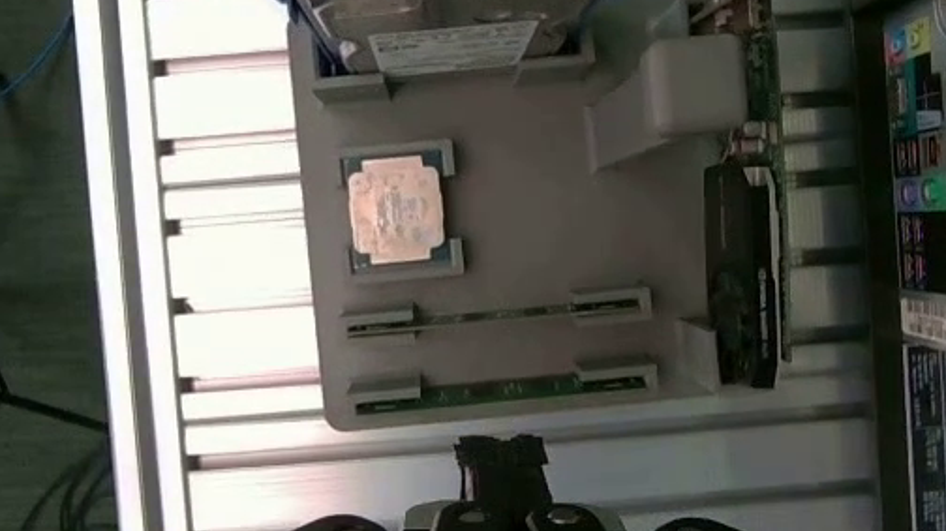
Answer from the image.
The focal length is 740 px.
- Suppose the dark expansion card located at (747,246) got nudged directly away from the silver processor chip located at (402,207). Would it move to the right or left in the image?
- Right
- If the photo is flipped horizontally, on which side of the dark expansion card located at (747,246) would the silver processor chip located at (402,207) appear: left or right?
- Right
